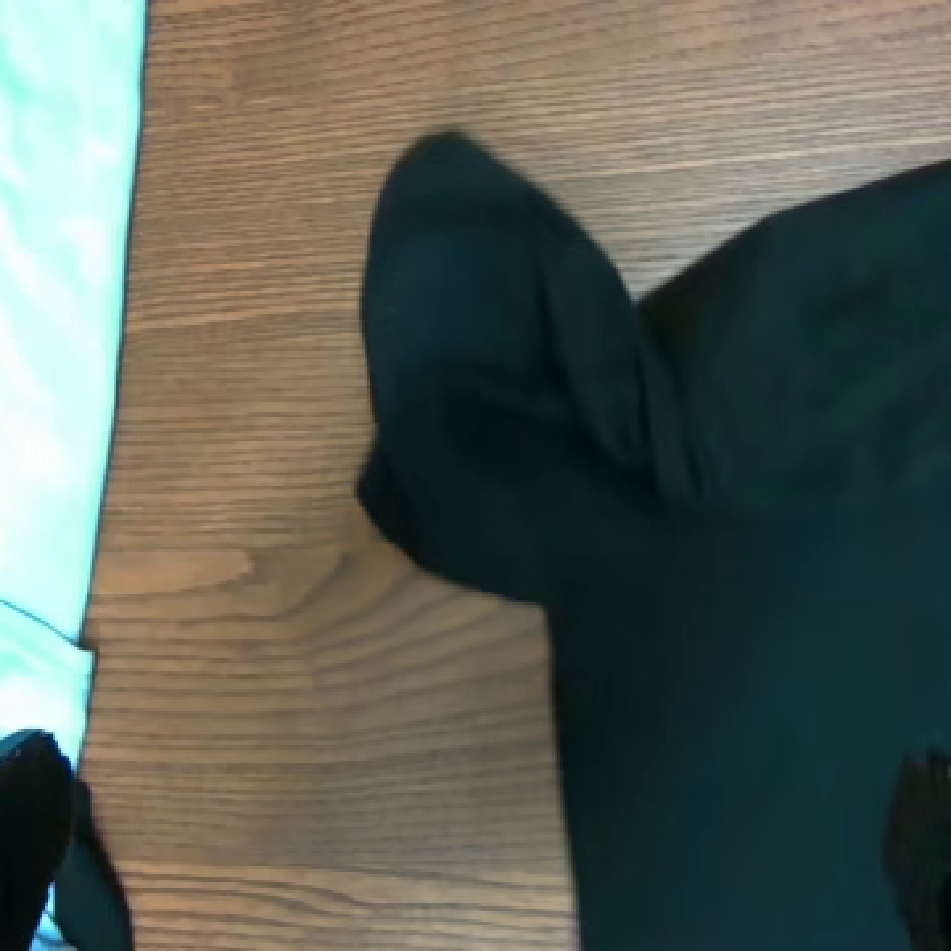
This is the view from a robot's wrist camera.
The black fabric at (888, 487): still ahead of the fingertips after they advance 0.25 m in the direction they face? (yes/no)
Answer:
No
How far must the arm move sideways so the gripper is aligned with the black fabric at (888, 487)?
Answer:
0.141 m right
